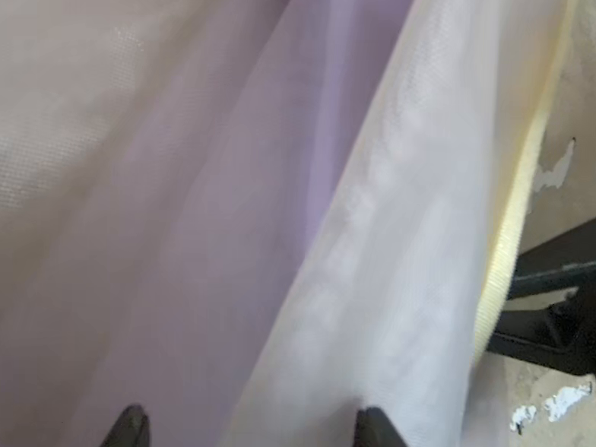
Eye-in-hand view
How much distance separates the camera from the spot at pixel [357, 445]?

About 9.6 cm

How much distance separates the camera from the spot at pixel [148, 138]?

About 12.8 cm

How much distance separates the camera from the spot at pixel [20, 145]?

About 11.0 cm

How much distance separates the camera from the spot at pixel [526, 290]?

About 16.8 cm

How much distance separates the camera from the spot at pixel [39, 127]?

About 11.2 cm

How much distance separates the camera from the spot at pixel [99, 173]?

About 12.1 cm

